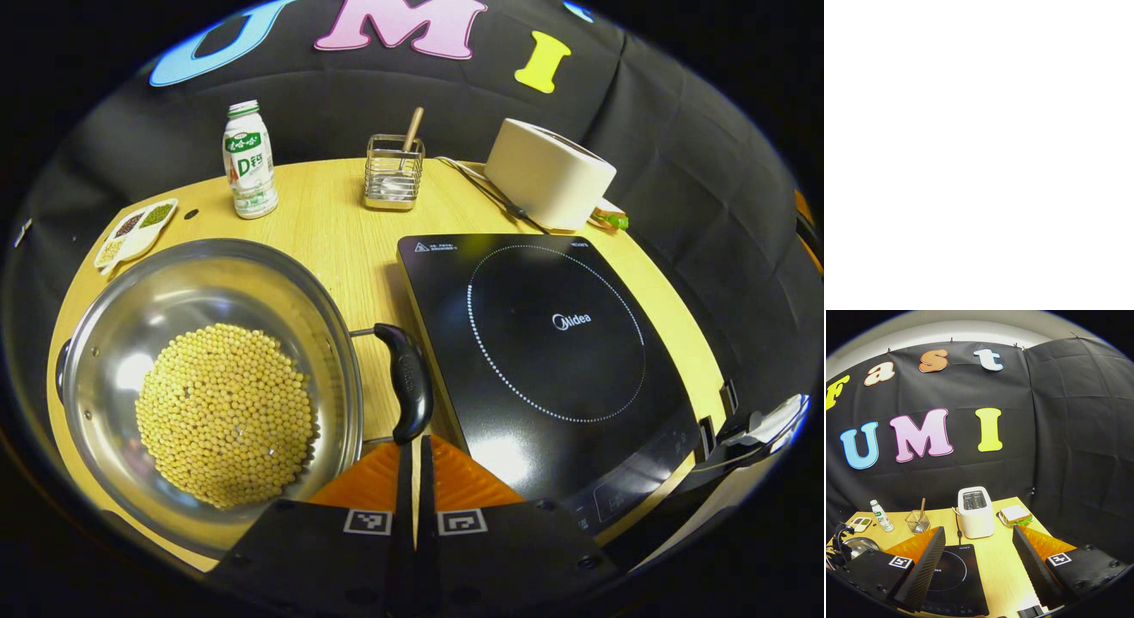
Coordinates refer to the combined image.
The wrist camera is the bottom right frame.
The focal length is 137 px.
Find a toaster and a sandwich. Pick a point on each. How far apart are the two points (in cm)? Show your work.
Toaster: pixel (975, 512), depth ≈ 45.4 cm
Sandwich: pixel (1016, 515), depth ≈ 54.3 cm
Difference across the image ≈ 18.2 cm
Depth difference = 54.3 - 45.4 = 8.9 cm
Distance = √(difference across the image² + depth difference²) = √(18.2² + 8.9²) = 20.3 cm
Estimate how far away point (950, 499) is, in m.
0.912
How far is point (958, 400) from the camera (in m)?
0.786
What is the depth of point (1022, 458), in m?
0.999
